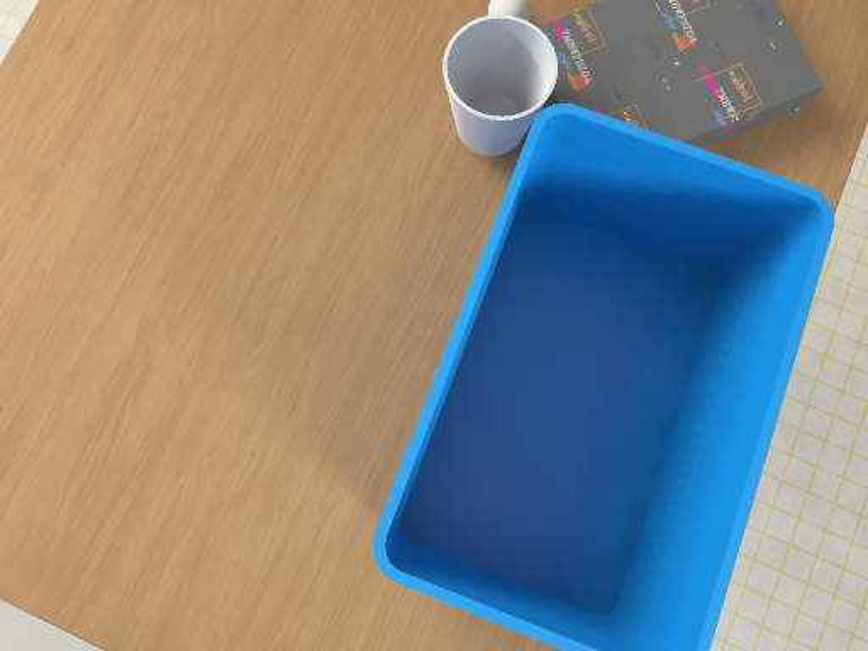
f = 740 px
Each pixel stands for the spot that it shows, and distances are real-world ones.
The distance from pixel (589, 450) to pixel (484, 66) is 34.4 cm.
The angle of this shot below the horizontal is 79°.
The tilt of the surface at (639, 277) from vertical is 90°.
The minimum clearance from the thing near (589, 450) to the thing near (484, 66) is 3.7 cm.
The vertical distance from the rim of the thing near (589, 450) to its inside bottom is 18.0 cm.
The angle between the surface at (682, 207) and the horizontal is 90°.
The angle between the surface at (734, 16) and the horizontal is 0°.
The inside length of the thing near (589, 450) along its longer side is 30.7 cm.
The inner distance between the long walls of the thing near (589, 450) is 18.9 cm.
